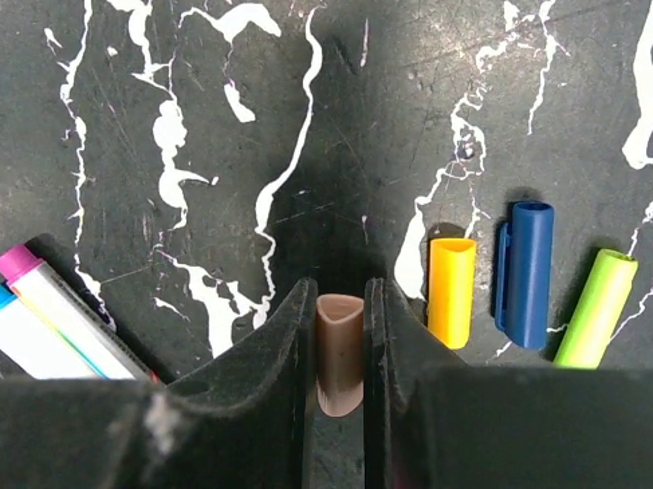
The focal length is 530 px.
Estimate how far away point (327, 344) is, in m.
0.13
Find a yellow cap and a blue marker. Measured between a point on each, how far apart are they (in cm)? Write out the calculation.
Yellow cap: at (449, 280), depth ≈ 14.6 cm
Blue marker: at (522, 303), depth ≈ 14.8 cm
Difference across the image ≈ 2.2 cm
Depth difference = 14.8 - 14.6 = 0.2 cm
Total distance = √(difference across the image² + depth difference²) = √(2.2² + 0.2²) = 2.2 cm
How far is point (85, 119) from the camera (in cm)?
13.6
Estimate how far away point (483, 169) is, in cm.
14.5
